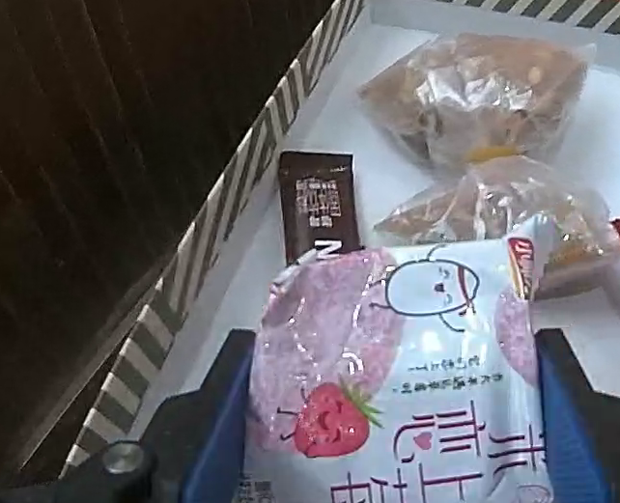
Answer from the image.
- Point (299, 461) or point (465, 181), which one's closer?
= point (299, 461)
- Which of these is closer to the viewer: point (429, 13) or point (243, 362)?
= point (243, 362)
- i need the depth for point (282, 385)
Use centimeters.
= 10.2
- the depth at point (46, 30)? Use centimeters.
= 27.2
